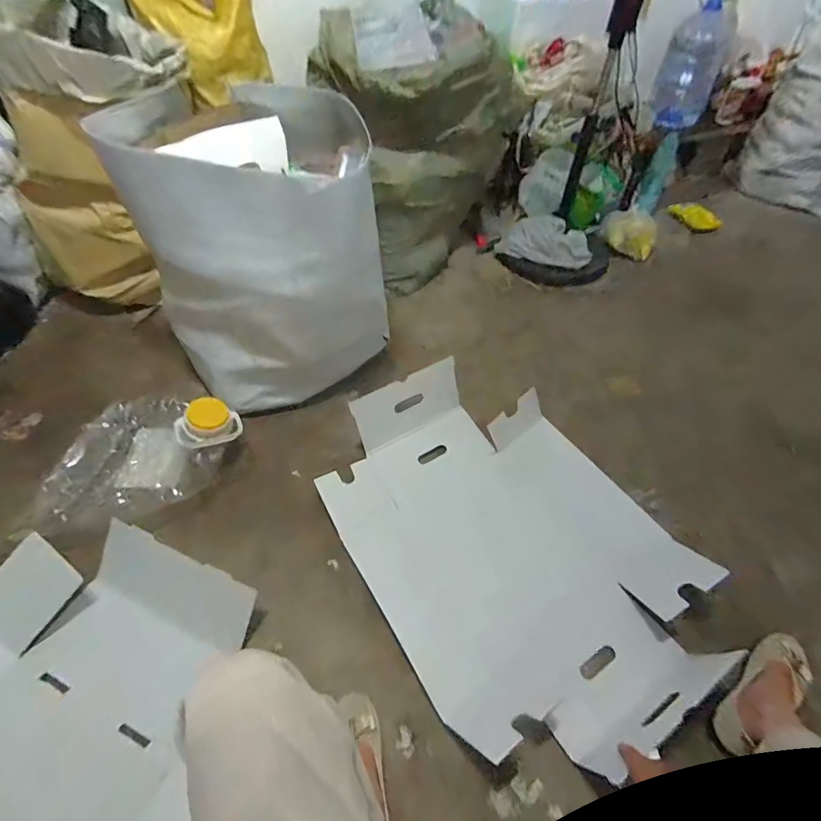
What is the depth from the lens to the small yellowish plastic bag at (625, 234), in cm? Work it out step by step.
Edges: (601, 233), (657, 233)
Physical span parallel to the image plane ≈ 20.5 cm
Apparent span = 657 - 601 = 56 px
Focal length ≈ 440 px
Distance = focal length · physical span / apparent span = 440 · 20.5 / 56 = 161.1 cm
